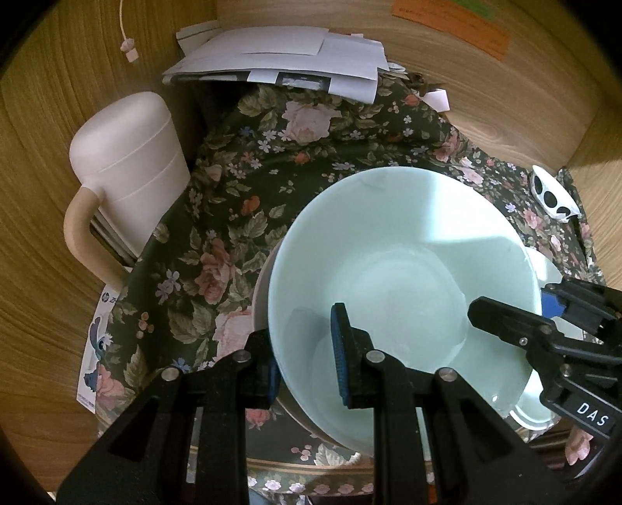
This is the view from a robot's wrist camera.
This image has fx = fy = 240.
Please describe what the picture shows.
The picture shows black gripper fingers at a pale mint bowl, with dark floral fabric, a pale jug with a tan handle, a stack of papers and a black-spotted white dish around it, all against wood-grain surfaces.

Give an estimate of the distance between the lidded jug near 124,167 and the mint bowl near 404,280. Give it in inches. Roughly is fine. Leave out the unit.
7

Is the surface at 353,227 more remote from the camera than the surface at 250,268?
Nope

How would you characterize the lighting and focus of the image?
The scene is adequately lit and generally in focus, with a bright patch of light on the bowl and dark corners at the edges of the image.

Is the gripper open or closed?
The gripper is open, with its black fingers spread apart.

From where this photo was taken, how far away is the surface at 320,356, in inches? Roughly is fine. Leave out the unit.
4

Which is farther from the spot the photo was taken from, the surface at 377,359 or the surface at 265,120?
surface at 265,120

